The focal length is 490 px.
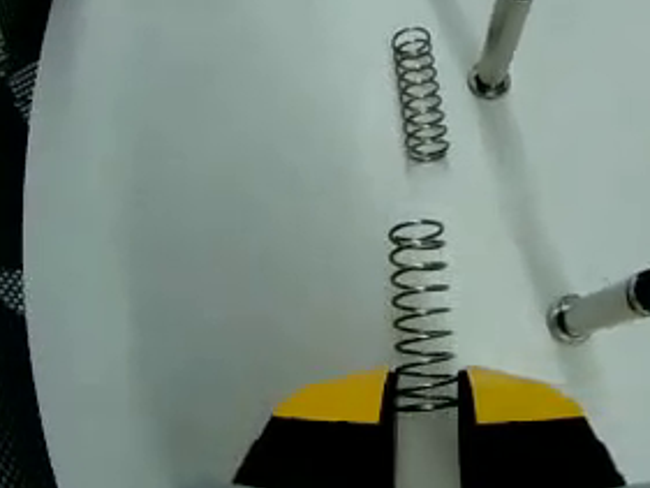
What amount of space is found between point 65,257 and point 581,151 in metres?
0.21

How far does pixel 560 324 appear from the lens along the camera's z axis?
0.15 m

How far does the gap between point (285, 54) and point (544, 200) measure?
118 millimetres

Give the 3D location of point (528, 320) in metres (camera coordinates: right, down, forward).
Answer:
(0.067, 0.028, 0.153)

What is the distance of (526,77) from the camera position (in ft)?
0.57

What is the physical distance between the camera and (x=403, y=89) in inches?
7.06

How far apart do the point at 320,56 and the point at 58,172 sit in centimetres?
12.5

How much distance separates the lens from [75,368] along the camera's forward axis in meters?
0.17

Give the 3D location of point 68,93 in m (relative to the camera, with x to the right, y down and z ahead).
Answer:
(-0.124, -0.062, 0.200)

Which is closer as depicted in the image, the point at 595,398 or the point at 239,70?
the point at 595,398

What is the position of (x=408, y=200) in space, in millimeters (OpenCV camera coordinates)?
(29, -15, 169)

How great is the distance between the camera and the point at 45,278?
0.18 m

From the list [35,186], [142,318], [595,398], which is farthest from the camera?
[35,186]

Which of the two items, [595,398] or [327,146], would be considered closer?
[595,398]

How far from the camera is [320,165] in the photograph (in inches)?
6.92

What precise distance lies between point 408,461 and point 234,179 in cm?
11.5

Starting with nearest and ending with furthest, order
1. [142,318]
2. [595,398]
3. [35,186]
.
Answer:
[595,398] → [142,318] → [35,186]

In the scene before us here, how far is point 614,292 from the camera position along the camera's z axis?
0.11 metres

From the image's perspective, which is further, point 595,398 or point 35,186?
point 35,186

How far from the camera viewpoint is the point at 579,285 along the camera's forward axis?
0.503ft

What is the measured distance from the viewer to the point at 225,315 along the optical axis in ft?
0.55

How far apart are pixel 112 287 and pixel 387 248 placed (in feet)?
0.34
